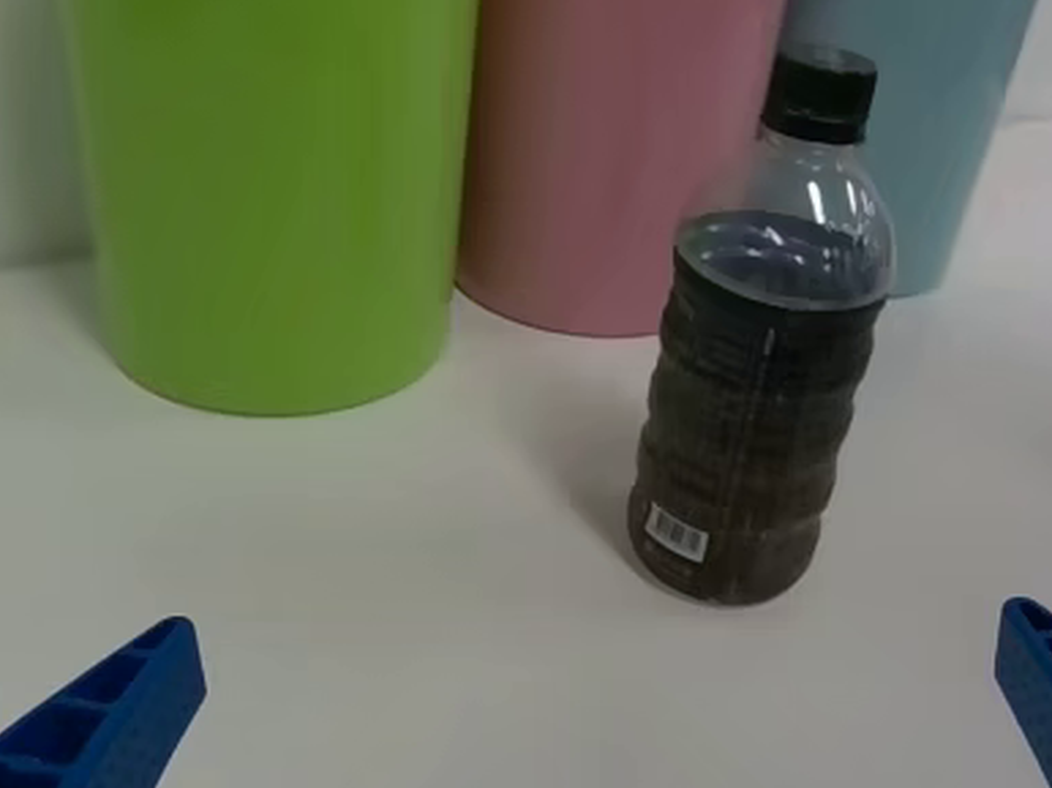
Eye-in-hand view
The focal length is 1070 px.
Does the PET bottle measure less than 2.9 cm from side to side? no
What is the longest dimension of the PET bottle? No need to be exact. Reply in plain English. around 18 cm
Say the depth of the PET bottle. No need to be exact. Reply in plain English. Estimated at 32 cm.
